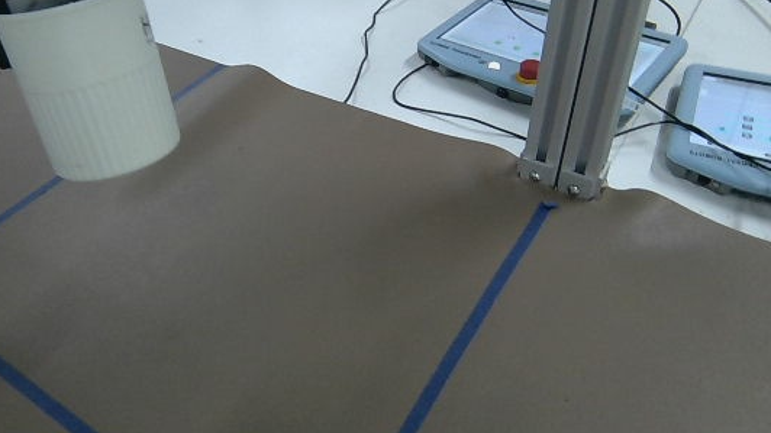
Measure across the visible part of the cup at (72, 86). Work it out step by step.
Actual size ≈ 8.5 cm
Edges: (24, 100), (161, 61)
Apparent size = √((161 − 24)² + (100 − 61)²) = 142 px
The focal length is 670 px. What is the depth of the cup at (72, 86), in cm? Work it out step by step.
Depth = focal length × actual size ÷ apparent size = 670 × 8.5 ÷ 142 = 40.1 cm
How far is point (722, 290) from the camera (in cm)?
47.8
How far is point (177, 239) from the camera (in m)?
0.559
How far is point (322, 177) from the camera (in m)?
0.609
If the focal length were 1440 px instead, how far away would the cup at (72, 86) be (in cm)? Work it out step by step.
Depth = focal length × actual size ÷ apparent size = 1440 × 8.5 ÷ 142 = 86.2 cm
